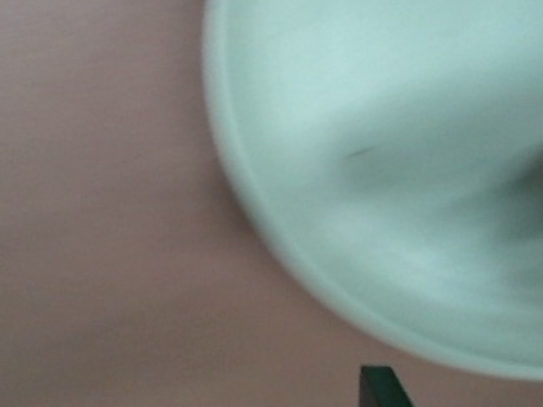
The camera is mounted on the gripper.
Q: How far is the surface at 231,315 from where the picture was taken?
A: 280 mm
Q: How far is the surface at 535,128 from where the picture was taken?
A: 233 mm
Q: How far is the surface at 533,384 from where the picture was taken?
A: 279 mm
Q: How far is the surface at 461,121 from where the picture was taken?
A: 234 mm
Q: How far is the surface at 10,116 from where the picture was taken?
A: 254 mm
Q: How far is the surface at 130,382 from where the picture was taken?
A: 299 mm
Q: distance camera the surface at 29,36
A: 240 mm
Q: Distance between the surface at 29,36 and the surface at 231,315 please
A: 140 mm
